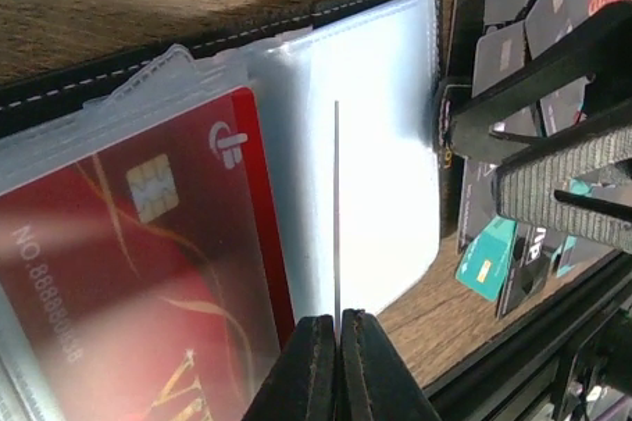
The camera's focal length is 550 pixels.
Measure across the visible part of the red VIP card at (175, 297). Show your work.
Physical size ≈ 5.3 cm
Opposite edges: (37, 360), (278, 251)
Size in pixels = √((278 − 37)² + (360 − 251)²) = 265 px
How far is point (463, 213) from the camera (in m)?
0.211
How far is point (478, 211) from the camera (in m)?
0.225
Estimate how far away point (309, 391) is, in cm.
6.6
